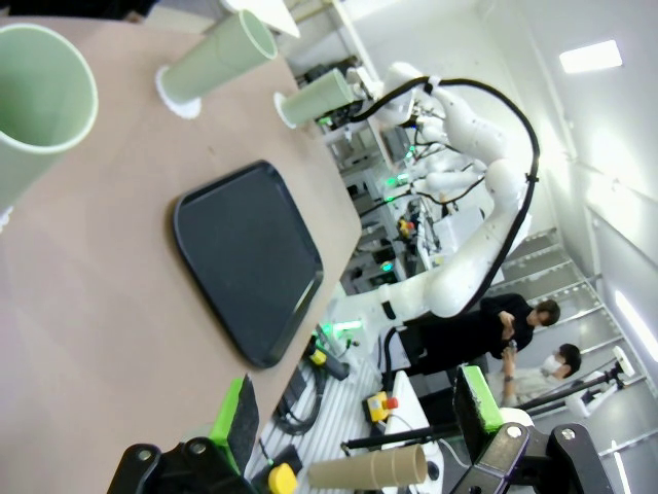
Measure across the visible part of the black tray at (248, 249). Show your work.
True span ≈ 26.4 cm
Edges: (213, 182), (292, 335)
Span in the image = sqrt((292 - 213)^2 + (335 - 182)^2) = 172 px
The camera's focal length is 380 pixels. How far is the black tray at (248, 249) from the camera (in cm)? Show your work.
Depth = focal length * true span / span in the image = 380 * 26.4 / 172 = 58.3 cm
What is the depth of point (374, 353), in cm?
124.0
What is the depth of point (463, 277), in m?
0.896
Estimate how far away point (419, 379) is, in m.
2.650
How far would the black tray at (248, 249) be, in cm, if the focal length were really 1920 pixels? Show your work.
Depth = focal length * true span / span in the image = 1920 * 26.4 / 172 = 294.7 cm
